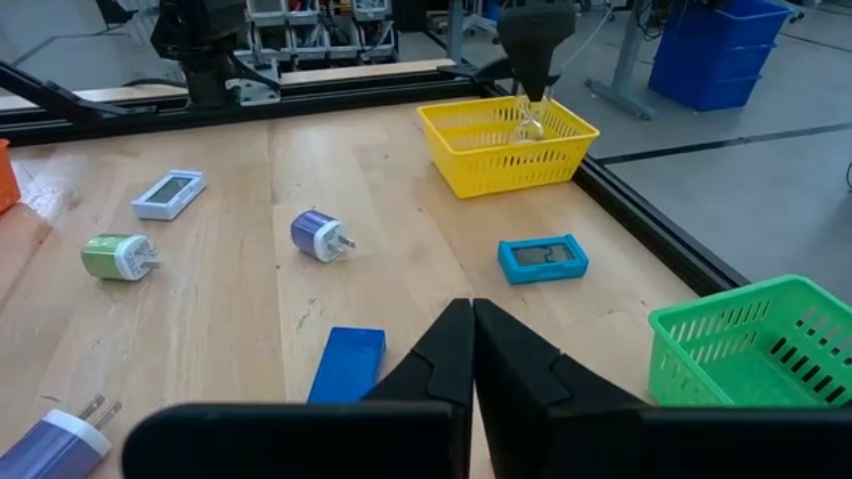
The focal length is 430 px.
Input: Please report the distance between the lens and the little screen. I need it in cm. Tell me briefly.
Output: The little screen is at a depth of 33.4 cm.
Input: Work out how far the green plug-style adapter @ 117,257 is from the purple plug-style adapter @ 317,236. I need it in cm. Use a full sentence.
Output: The segment joining the green plug-style adapter @ 117,257 and the purple plug-style adapter @ 317,236 has a length of 14.4 cm.
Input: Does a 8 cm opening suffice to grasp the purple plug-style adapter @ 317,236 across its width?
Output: Yes
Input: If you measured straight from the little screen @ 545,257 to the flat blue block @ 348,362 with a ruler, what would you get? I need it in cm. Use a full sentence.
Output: The little screen and the flat blue block sit about 16.9 cm from each other.
